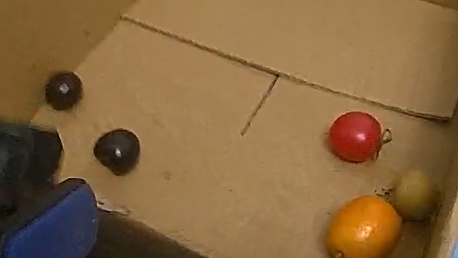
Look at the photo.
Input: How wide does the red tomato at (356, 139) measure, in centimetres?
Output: 3.2 centimetres
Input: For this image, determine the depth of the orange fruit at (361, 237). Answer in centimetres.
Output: 30.5 centimetres
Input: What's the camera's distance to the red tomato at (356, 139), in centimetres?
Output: 37.0 centimetres
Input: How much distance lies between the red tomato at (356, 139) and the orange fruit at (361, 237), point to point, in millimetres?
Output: 77 millimetres
